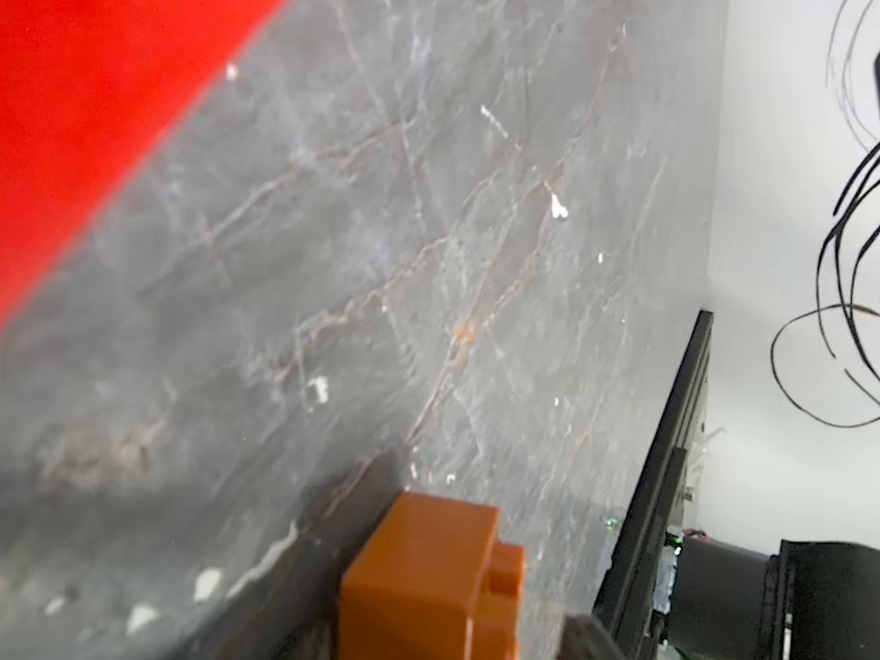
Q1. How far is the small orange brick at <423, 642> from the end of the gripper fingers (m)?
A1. Roughly 0.013 m.

